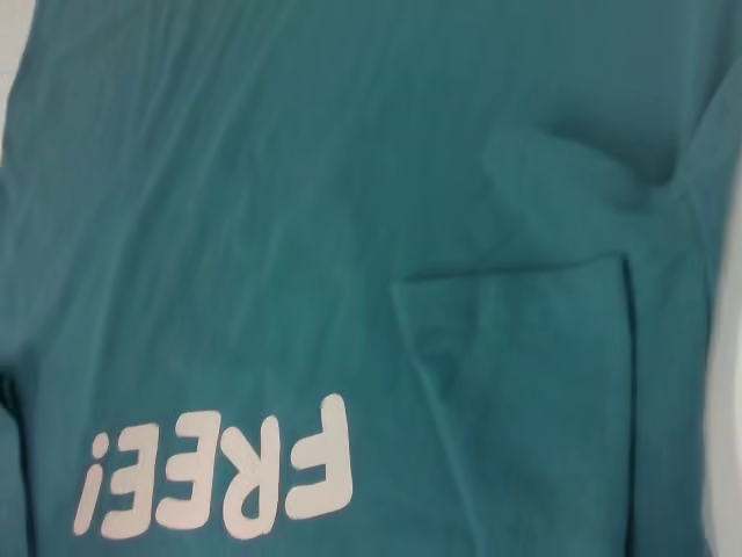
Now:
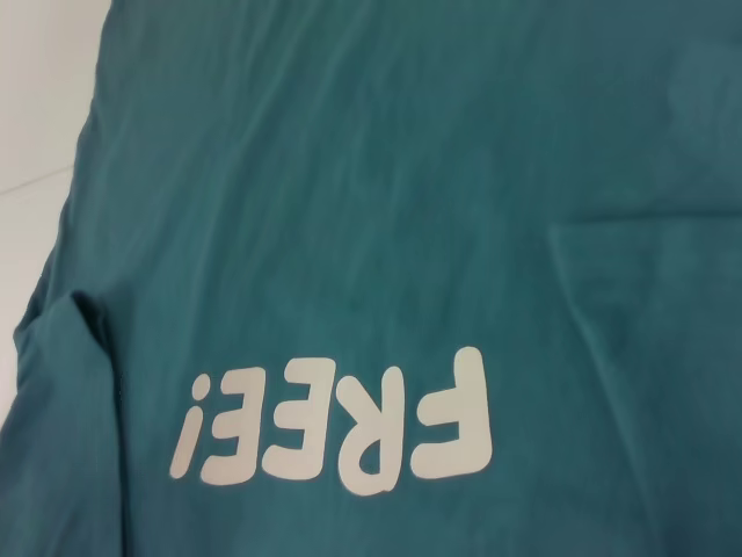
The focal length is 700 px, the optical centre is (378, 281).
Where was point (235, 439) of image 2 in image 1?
[132, 493]
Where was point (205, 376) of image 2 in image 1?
[104, 434]
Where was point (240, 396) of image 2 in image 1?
[136, 452]
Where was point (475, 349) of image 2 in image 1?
[339, 396]
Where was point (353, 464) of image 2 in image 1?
[235, 511]
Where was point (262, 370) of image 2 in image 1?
[156, 426]
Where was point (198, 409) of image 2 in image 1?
[98, 466]
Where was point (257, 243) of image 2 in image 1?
[151, 304]
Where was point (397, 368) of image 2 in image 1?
[273, 417]
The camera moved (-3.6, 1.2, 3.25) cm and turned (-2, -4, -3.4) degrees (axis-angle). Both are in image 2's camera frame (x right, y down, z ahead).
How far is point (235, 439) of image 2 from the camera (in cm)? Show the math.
In image 1: (132, 493)
Lens distortion: small
With the camera's turn undone = (132, 493) rotated by (2, 4, 3.4) degrees = (177, 449)
Parallax in x = 177 - 235 = -58 px
Pixels from centre = 177 - 378 = -201 px
Depth = (focal length * move right - pixels from centre * move ahead) / parallax = (700 * (-3.6) - (-201) * 3.25) / (-58) = (-2520 - (-653.25)) / (-58) = -1866.75 / (-58) = 32.2 cm
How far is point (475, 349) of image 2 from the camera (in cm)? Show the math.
In image 1: (339, 396)
Lens distortion: small
With the camera's turn undone = (339, 396) rotated by (2, 4, 3.4) degrees = (382, 370)
Parallax in x = 382 - 475 = -93 px
Pixels from centre = 382 - 378 = 4 px
Depth = (focal length * move right - pixels from centre * move ahead) / parallax = (700 * (-3.6) - 4 * 3.25) / (-93) = (-2520 - 13) / (-93) = -2533 / (-93) = 27.2 cm
